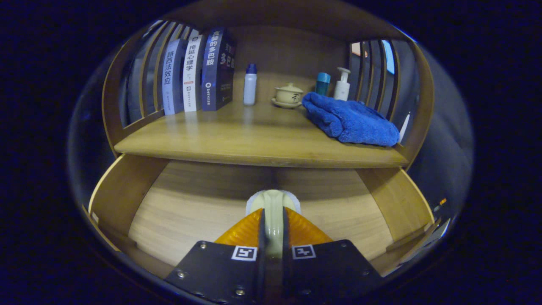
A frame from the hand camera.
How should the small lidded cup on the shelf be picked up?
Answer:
Grip it gently and keep it upright so the loose lid doesn't slide off.
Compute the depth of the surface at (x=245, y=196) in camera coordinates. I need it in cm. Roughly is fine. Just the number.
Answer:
23
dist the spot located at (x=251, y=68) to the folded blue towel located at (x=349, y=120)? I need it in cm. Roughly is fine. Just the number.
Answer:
29
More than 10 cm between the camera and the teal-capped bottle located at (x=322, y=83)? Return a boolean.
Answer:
true
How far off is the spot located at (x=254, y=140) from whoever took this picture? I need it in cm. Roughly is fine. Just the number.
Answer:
17
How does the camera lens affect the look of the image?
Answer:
Fisheye distortion with dark edges
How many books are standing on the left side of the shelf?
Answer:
Three books
